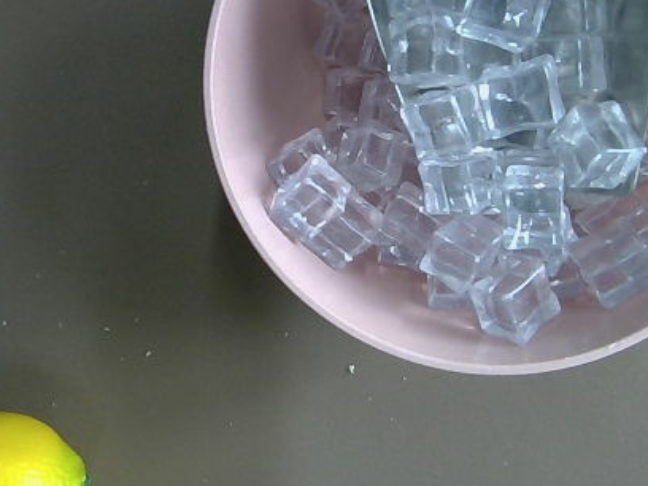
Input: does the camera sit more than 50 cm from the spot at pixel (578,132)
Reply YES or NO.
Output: NO
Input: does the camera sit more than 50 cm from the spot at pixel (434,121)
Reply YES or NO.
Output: NO
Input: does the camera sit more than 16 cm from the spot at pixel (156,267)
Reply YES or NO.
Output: YES
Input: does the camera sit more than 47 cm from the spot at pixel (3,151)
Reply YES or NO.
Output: NO
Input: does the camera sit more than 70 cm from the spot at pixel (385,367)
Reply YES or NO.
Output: NO
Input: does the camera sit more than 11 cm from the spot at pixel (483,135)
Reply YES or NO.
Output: YES
